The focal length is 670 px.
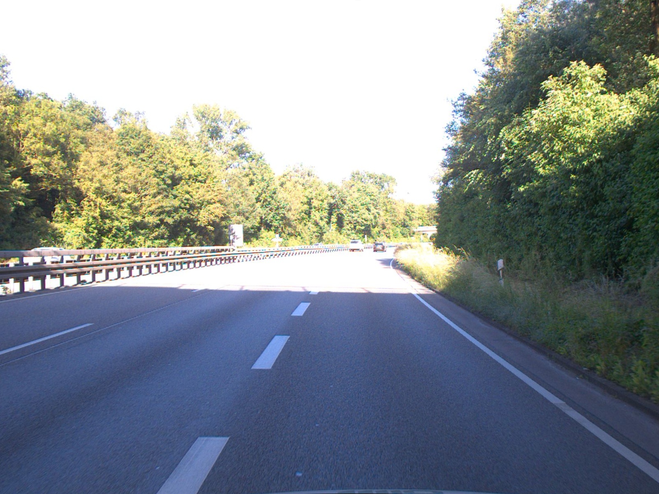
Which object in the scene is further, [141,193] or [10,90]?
[141,193]

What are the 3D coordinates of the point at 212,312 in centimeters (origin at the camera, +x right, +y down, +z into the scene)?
(-254, 135, 1457)

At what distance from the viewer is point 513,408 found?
20.6 ft

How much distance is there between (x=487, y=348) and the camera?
9891 millimetres

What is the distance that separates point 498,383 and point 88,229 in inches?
2410

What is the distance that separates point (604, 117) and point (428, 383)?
466 inches

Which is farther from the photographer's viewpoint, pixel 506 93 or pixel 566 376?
pixel 506 93

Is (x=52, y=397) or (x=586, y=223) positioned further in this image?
(x=586, y=223)

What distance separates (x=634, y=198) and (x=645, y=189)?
1233 mm

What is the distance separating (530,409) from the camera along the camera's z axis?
6.29m

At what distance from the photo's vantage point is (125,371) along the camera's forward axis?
8004 millimetres

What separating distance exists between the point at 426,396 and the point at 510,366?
84.8 inches

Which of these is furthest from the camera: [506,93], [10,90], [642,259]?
[10,90]

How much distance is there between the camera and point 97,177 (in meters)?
66.2

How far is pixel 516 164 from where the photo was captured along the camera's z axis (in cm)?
2381

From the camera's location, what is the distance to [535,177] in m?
21.7

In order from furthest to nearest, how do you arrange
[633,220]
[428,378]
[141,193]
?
[141,193]
[633,220]
[428,378]

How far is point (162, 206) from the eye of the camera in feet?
261

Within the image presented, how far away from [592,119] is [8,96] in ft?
172

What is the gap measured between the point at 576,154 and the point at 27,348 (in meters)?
14.2

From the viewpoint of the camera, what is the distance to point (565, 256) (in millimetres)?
19693

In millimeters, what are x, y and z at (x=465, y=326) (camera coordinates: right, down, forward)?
(2581, 1445, 12564)

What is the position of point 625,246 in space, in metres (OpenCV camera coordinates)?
(6.68, -0.01, 14.78)
